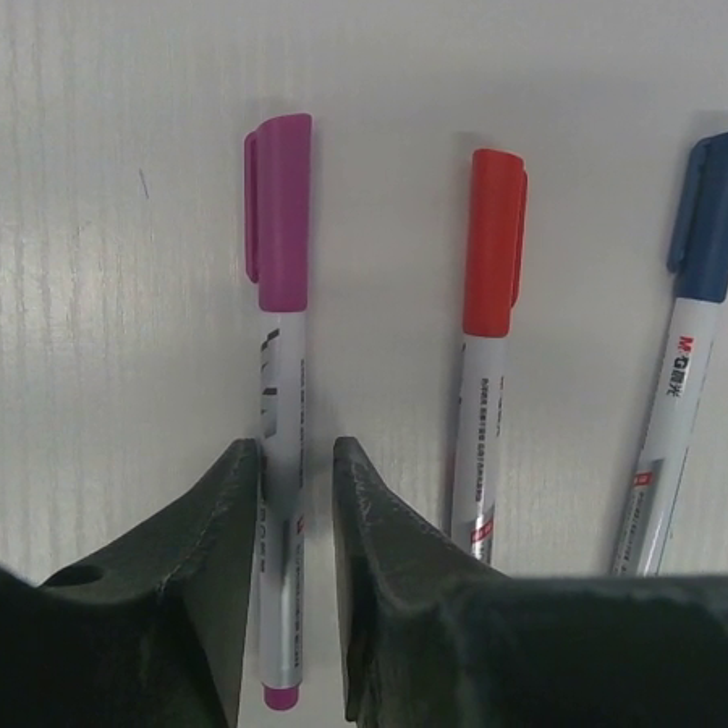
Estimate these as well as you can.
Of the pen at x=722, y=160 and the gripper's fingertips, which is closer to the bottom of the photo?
the gripper's fingertips
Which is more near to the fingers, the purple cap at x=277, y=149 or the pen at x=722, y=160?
purple cap
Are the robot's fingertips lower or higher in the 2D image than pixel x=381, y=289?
lower
